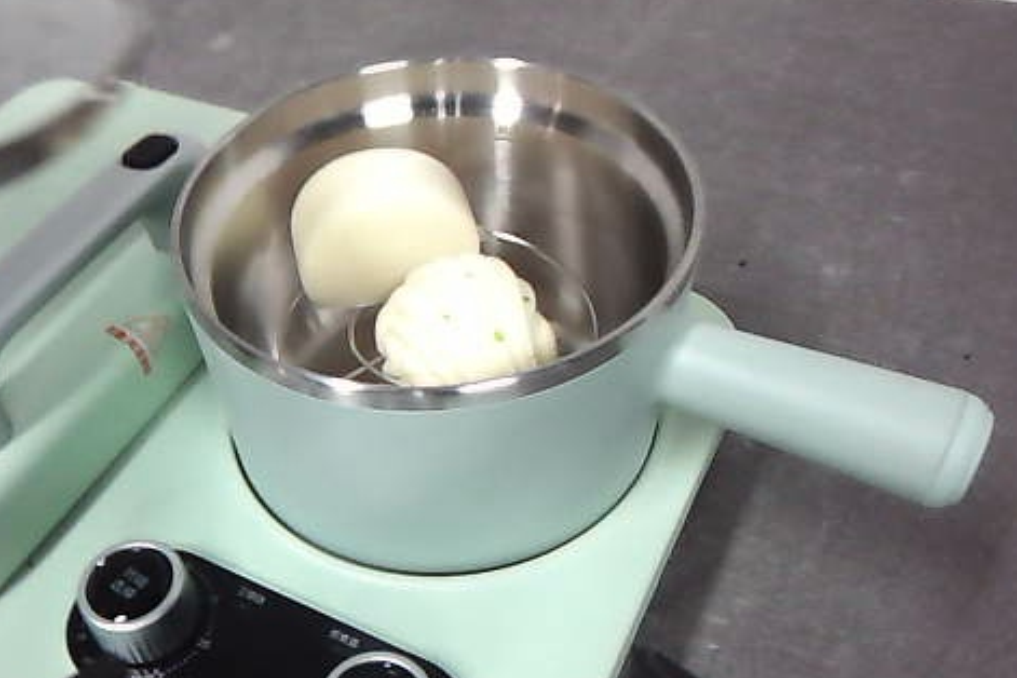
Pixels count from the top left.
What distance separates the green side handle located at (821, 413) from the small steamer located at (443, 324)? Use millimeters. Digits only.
107
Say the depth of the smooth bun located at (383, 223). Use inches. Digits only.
12.5
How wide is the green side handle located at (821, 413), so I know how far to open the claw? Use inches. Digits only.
1.1
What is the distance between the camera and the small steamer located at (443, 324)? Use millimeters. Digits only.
292
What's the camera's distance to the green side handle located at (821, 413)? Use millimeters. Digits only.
259
